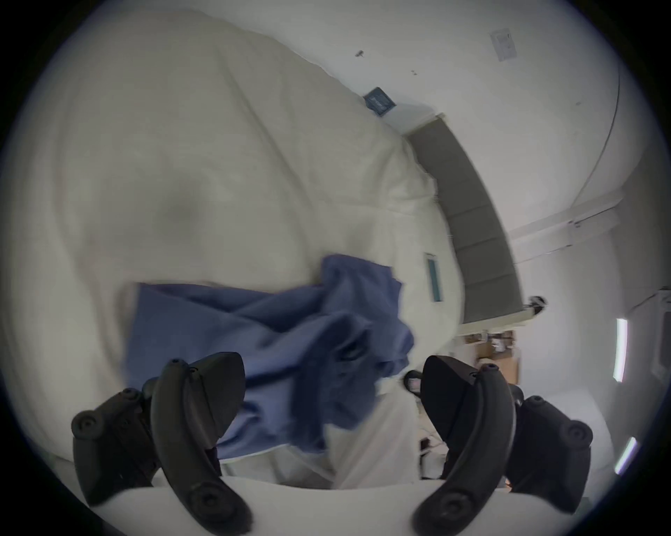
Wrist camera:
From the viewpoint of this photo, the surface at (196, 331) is 14.1 centimeters away.
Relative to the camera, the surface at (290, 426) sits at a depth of 16.8 centimeters.
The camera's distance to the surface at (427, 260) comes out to 60.1 centimeters.
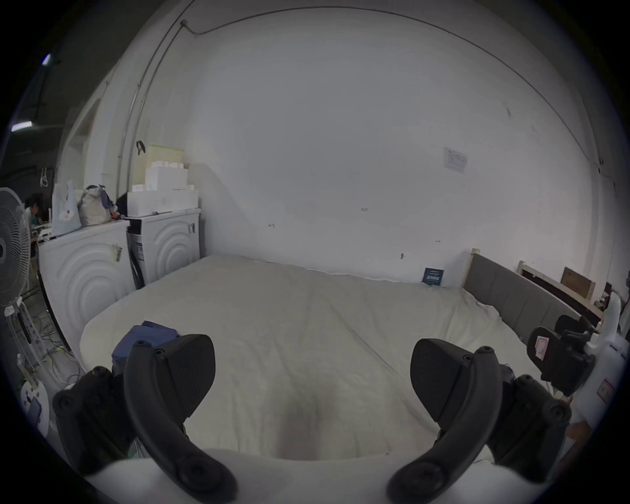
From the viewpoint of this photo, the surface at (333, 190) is 122.3 centimeters away.
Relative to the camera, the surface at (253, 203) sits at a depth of 131.9 centimeters.
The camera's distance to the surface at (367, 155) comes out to 113.0 centimeters.
